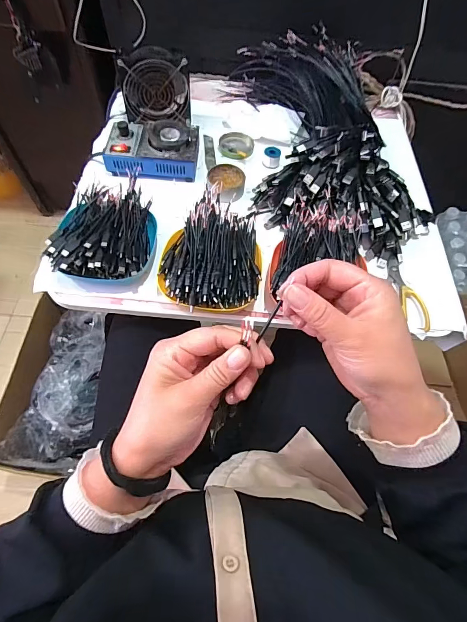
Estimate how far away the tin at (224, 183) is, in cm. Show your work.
Edge pixels: (226, 163), (226, 203)
Physical span ≈ 6.7 cm
Apparent span = 203 - 163 = 40 px
Focal length ≈ 340 px
Depth = focal length × physical span / apparent span = 340 × 6.7 / 40 = 57.0 cm
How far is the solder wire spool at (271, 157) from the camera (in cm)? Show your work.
Edge pixels: (271, 146), (271, 169)
Physical span ≈ 4.2 cm
Apparent span = 169 - 146 = 23 px
Depth = focal length × physical span / apparent span = 340 × 4.2 / 23 = 62.1 cm
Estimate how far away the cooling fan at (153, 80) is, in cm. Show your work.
Edge pixels: (153, 46), (153, 121)
Physical span ≈ 13.6 cm
Apparent span = 121 - 46 = 75 px
Depth = focal length × physical span / apparent span = 340 × 13.6 / 75 = 61.7 cm
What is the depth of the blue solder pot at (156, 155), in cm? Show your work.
Edge pixels: (104, 147), (198, 155)
Physical span ≈ 15.9 cm
Apparent span = √((198 - 104)² + (155 - 147)²) = 94 px
Depth = focal length × physical span / apparent span = 340 × 15.9 / 94 = 57.5 cm
